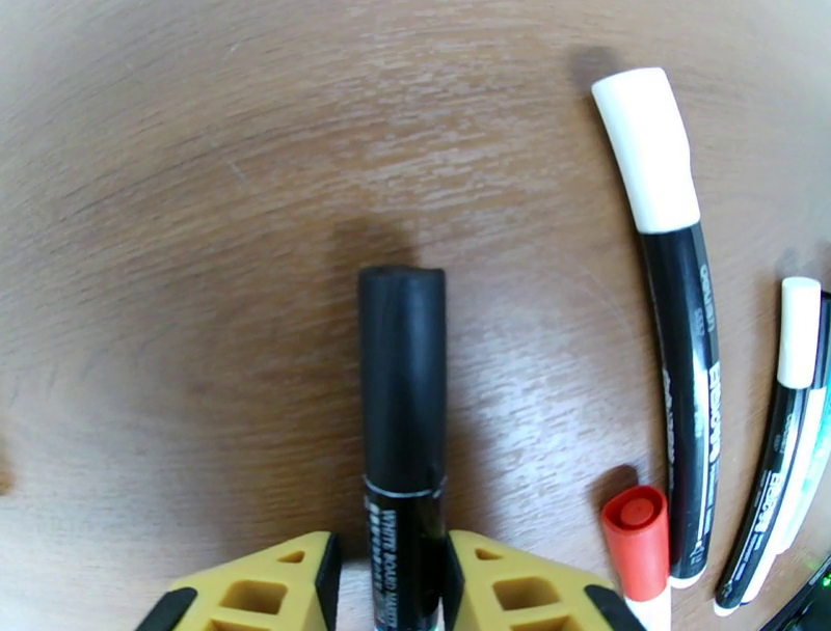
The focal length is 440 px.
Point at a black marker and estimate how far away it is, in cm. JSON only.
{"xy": [399, 299], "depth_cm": 6.5}
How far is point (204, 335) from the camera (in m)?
0.077
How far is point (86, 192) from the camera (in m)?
0.068
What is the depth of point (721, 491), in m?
0.103
